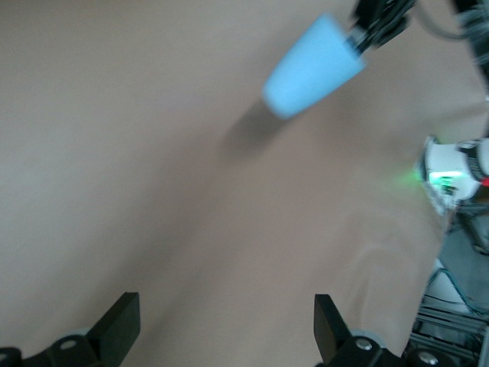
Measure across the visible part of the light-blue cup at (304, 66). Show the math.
Physical size ≈ 8.4 cm
Opposite edges: (291, 48), (325, 96)
Size in pixels = √((325 − 291)² + (96 − 48)²) = 59 px
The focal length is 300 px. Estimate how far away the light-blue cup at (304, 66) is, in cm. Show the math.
Depth = focal length × physical size / size in pixels = 300 × 8.4 / 59 = 42.7 cm
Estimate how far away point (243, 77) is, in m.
0.594
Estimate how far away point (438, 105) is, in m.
1.052
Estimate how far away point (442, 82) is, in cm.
108.3
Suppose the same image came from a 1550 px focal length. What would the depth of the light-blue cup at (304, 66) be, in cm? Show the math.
Depth = focal length × physical size / size in pixels = 1550 × 8.4 / 59 = 220.7 cm
